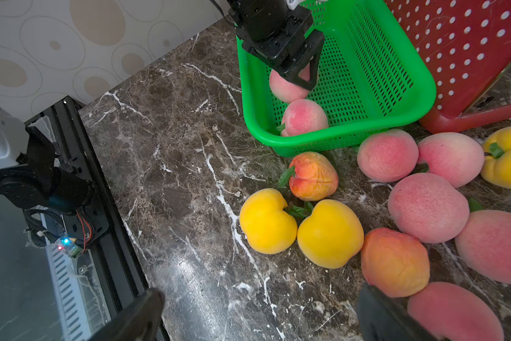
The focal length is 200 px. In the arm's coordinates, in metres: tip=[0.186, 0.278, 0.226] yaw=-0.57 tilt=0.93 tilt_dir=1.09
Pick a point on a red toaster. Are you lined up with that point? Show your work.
Red toaster: pixel (476, 62)
Going straight down, the gripper lands at: (281, 292)
Gap right in the image: about 0.251 m
Gap up in the image: about 0.237 m
Image right, in the arm's axes = (cos(yaw), sin(yaw)) = (cos(-0.57), sin(-0.57)) = (0.842, -0.540)
Image up, in the arm's axes = (-sin(yaw), cos(yaw)) = (0.540, 0.842)
Move = gap right * image right + gap up * image up = 0.251 * (0.842, -0.540) + 0.237 * (0.540, 0.842) = (0.339, 0.064) m
Goal = tip + move = (0.186, 0.278) + (0.339, 0.064) = (0.525, 0.342) m
Distance to move = sqrt(0.339^2 + 0.064^2) = 0.345 m
Lined up (within 0.02 m)? 0.345 >= 0.02, so no
